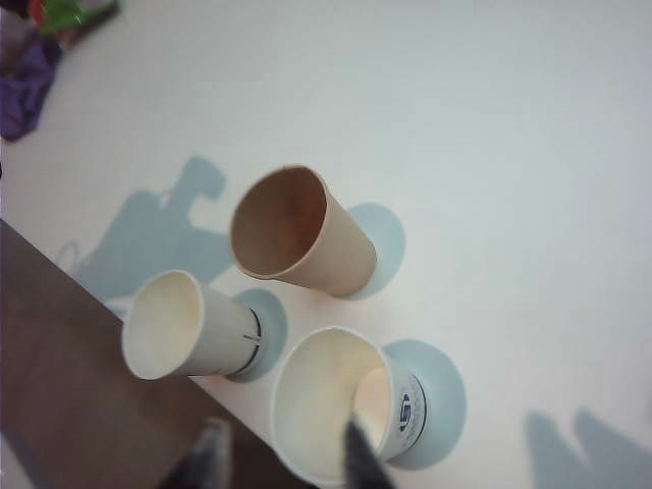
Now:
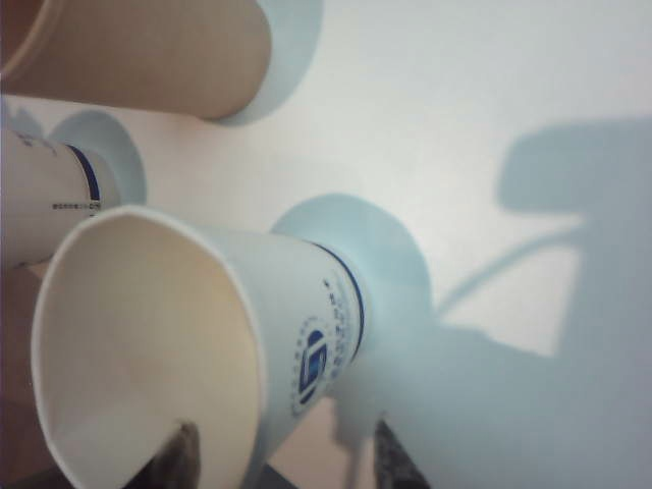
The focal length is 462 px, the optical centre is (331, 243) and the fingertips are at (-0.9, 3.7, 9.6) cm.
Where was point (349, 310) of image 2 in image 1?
[420, 398]
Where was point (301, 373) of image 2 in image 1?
[401, 411]
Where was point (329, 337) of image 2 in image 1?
[411, 404]
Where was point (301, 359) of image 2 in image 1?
[401, 404]
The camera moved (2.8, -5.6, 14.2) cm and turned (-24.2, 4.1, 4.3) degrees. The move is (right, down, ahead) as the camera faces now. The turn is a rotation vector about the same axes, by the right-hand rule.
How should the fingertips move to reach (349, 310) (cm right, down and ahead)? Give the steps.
Same point in image 1: (420, 398)
Lens distortion: small
Without the rotation = (420, 398) rotated by (24.2, -4.1, -4.3) degrees = (386, 191)
Parallax in y = 191 - 310 = -119 px
Pixels from centre = 191 - 243 = -52 px
Depth = (focal length × move down - pixels from centre × move ahead) / parallax = (462 × (-5.6) - (-52) × 14.2) / (-119) = (-2587.2 - (-738.4)) / (-119) = -1848.8 / (-119) = 15.5 cm
Right of the camera = (x - centre x) × depth / focal length = (349 - 331) × 15.5 / 462 = 0.6 cm
Down from the camera = (y - centre y) × depth / focal length = (310 - 243) × 15.5 / 462 = 2.2 cm
From the fingertips = (right, down, depth) - fingertips = (0.6, 2.2, 15.5) - (-0.9, 3.7, 9.6) = (1.5, -1.5, 5.9) cm
Is that point where the fingertips would close? no
